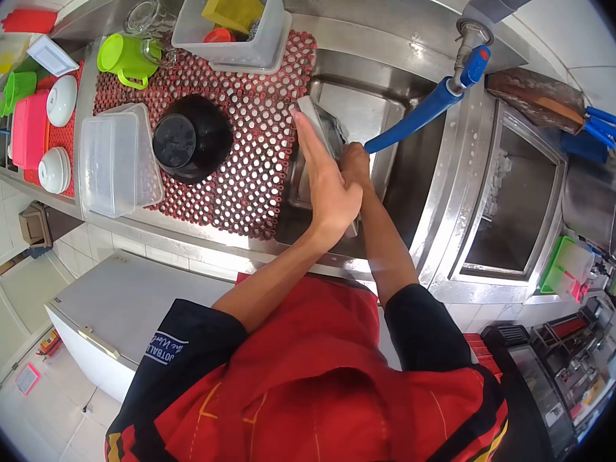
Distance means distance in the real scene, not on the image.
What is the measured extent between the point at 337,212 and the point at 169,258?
1555 mm

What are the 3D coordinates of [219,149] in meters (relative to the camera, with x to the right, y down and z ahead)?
(-0.197, -0.180, 0.481)

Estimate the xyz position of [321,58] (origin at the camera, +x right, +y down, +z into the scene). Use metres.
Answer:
(0.045, -0.495, 0.549)

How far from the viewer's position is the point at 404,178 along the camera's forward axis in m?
0.638

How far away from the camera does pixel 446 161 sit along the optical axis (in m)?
0.413

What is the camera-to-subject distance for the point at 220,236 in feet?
1.613

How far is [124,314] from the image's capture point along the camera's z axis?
1.287m

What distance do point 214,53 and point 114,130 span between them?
27.0cm

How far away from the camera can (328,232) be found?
0.294 meters

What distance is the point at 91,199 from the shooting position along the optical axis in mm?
442

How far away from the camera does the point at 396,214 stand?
678 millimetres

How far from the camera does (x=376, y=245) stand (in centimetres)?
39.6

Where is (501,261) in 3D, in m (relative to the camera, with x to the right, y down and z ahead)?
(0.596, 0.105, 0.543)

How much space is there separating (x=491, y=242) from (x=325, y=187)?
2.426 ft

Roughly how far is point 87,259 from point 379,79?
8.743ft

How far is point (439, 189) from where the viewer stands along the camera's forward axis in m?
0.435

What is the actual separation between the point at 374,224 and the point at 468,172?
0.808 feet
